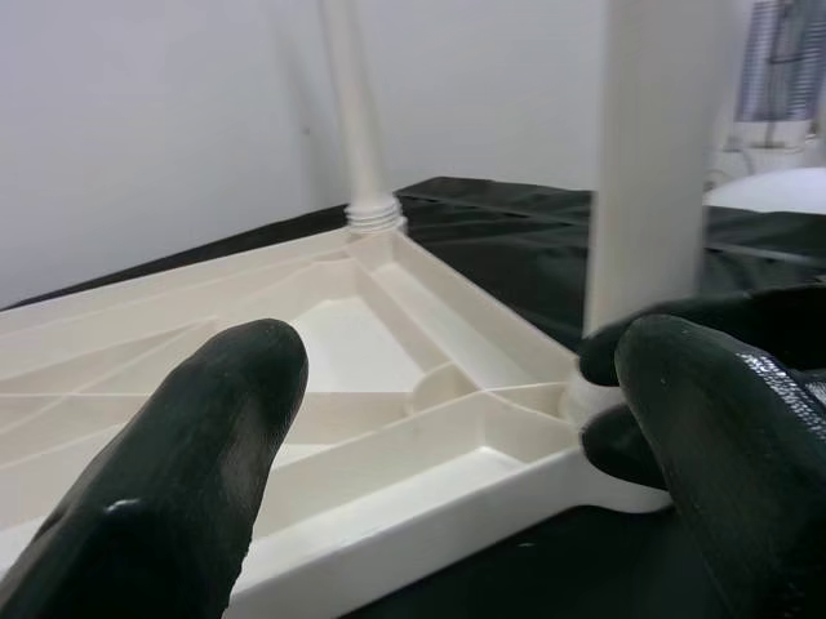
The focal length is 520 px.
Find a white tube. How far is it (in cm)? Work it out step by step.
Location: (666, 61)
Edges: (601, 162), (706, 170)
Apparent size = sqrt((706 - 601)^2 + (170 - 162)^2) = 105 px
Physical size ≈ 3.1 cm
Depth = focal length * physical size / apparent size = 520 * 3.1 / 105 = 15.4 cm
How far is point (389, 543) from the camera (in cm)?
17.9
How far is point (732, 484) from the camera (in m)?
0.068
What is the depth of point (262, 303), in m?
0.415
